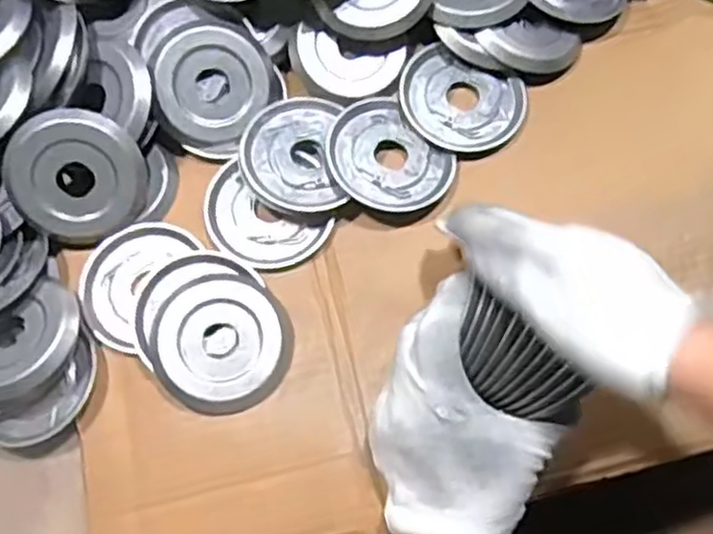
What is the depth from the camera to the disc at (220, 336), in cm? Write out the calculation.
Edge pixels: (147, 347), (293, 346)
True size parallel to the image plane ≈ 9.1 cm
Size in the image = √((293 - 147)² + (347 - 346)²) = 146 px
Focal length ≈ 740 px
Depth = focal length × true size / size in the image = 740 × 9.1 / 146 = 46.1 cm
